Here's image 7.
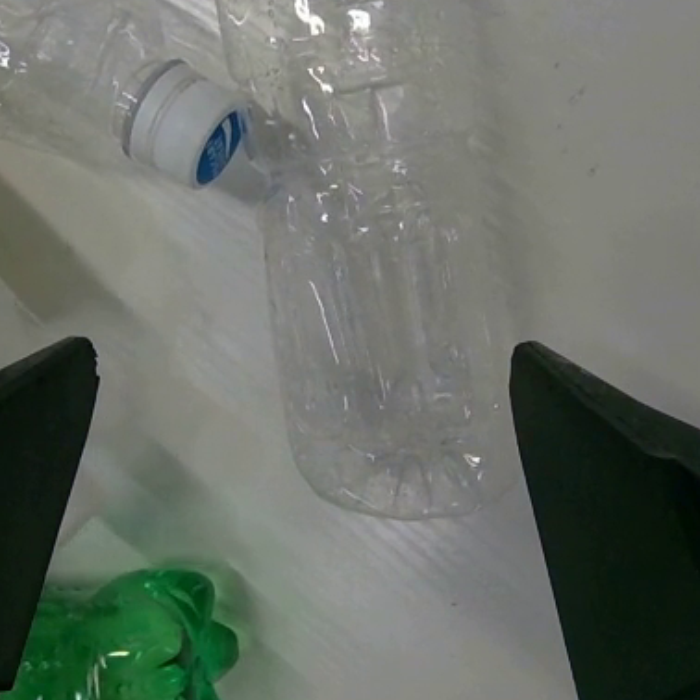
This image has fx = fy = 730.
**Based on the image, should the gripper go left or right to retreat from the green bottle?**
Right.

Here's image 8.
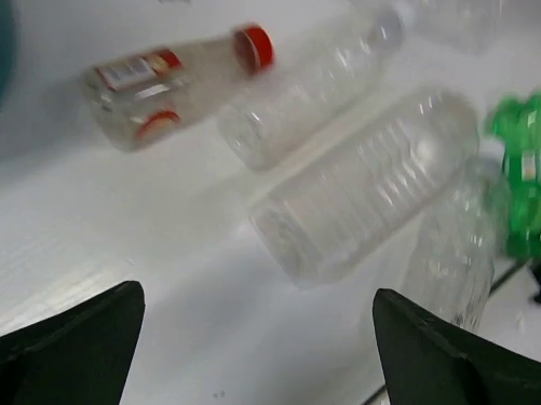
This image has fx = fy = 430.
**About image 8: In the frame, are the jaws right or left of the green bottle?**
Left.

